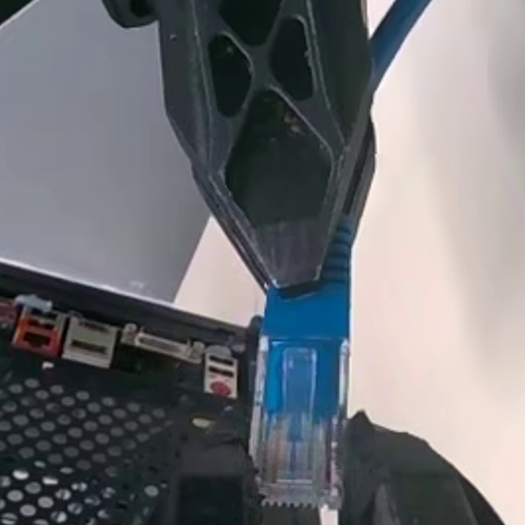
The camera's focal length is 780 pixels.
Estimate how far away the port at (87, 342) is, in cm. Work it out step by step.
Real size ≈ 2.0 cm
Edges: (65, 337), (113, 349)
Apparent size = √((113 - 65)² + (349 - 337)²) = 49 px
Depth = focal length × real size / apparent size = 780 × 2.0 / 49 = 31.8 cm
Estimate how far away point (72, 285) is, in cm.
35.0
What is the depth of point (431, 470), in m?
0.08
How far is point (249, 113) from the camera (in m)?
0.10
